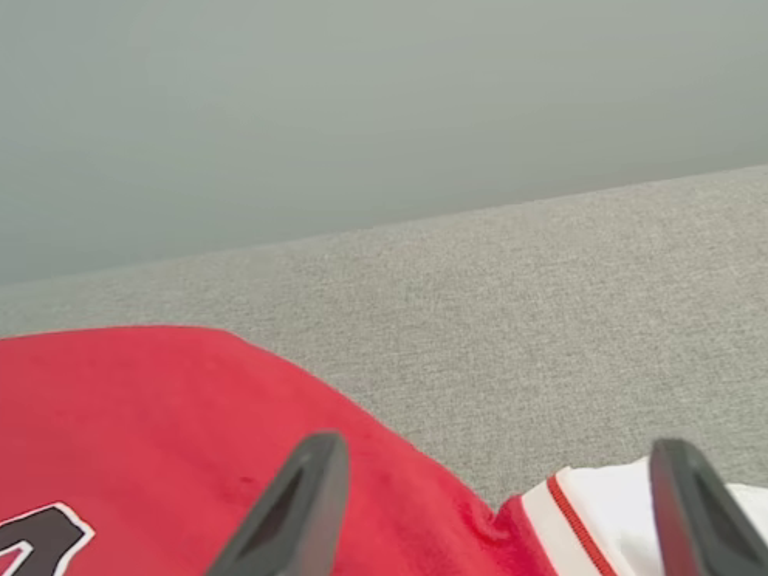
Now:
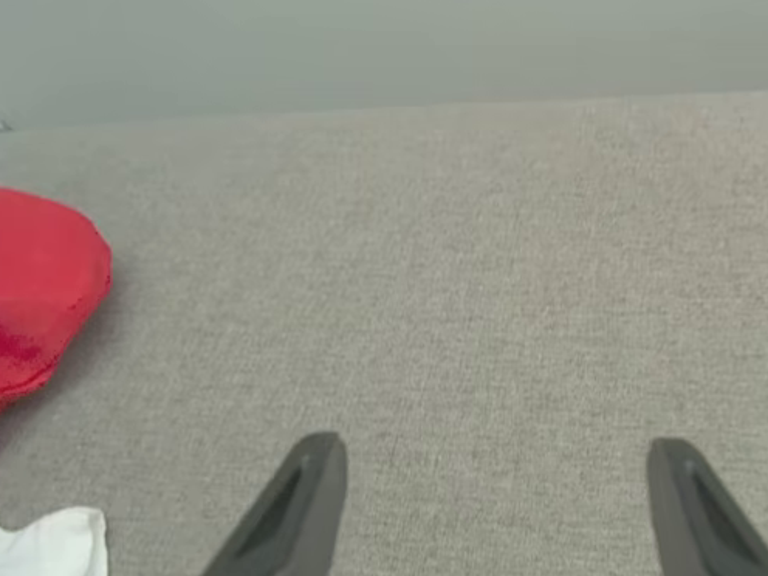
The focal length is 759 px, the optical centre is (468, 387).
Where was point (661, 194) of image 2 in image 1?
[345, 308]
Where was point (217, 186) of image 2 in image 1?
out of view
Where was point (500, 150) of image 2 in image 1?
[205, 291]
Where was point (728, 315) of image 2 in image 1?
[395, 401]
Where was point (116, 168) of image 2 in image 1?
out of view
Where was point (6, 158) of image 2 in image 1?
out of view
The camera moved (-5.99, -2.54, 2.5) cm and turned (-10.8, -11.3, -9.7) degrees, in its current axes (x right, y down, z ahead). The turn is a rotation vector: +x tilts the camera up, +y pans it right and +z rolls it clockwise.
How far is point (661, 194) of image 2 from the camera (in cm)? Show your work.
Same point in image 1: (345, 308)
Lens distortion: small
Corrected for the turn = (345, 308) rotated by (10.8, 11.3, 9.7) degrees = (522, 153)
Parallax in x = 522 - 661 = -139 px
Pixels from centre = 522 - 468 = 54 px
Depth = (focal length * move right - pixels from centre * move ahead) / parallax = (759 * (-5.99) - 54 * 2.5) / (-139) = (-4546.41 - 135) / (-139) = -4681.41 / (-139) = 33.7 cm
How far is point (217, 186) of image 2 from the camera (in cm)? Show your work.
Same point in image 1: out of view, so can't triangulate
Depth by eye: about 38.8 cm
